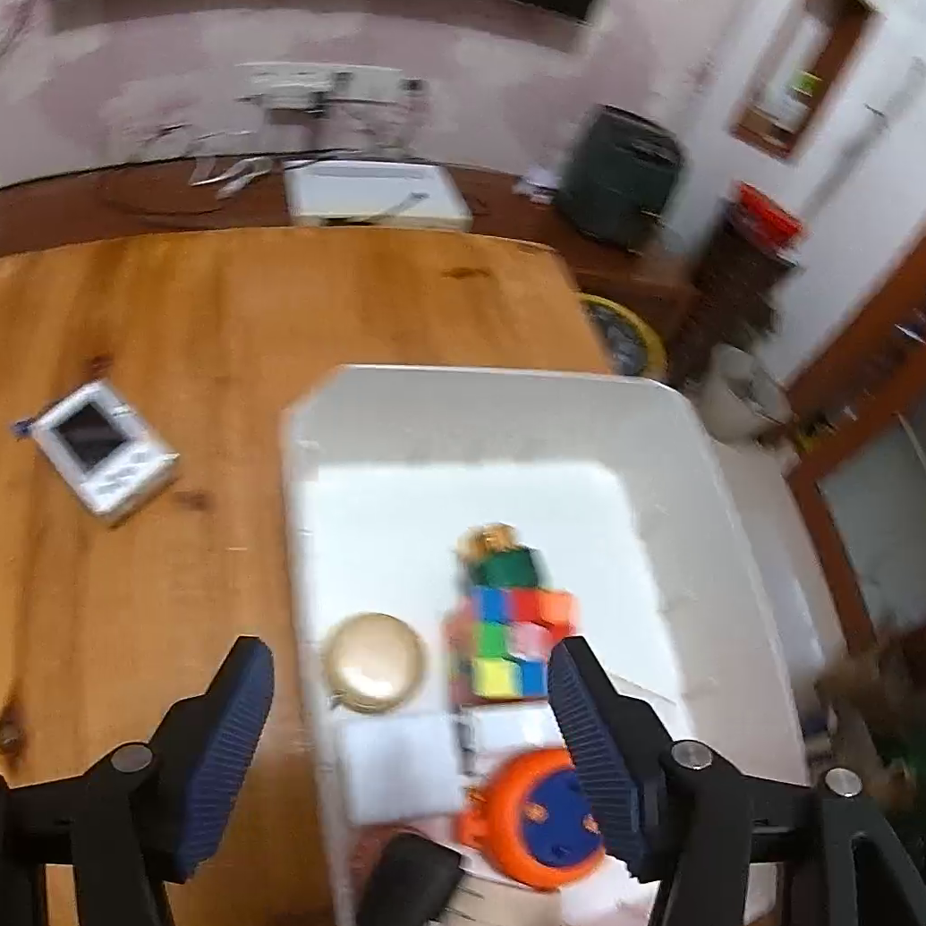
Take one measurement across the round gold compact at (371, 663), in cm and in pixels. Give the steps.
Physical size: about 5.3 cm
Edge pixels: (322, 663), (426, 663)
Apparent size = 426 - 322 = 104 px
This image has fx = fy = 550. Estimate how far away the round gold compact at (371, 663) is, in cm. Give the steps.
Depth = focal length * physical size / apparent size = 550 * 5.3 / 104 = 28.0 cm
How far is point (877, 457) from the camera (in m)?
1.097
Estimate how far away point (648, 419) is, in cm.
33.6
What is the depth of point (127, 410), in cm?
30.7
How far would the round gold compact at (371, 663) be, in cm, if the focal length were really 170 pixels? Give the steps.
Depth = focal length * physical size / apparent size = 170 * 5.3 / 104 = 8.7 cm
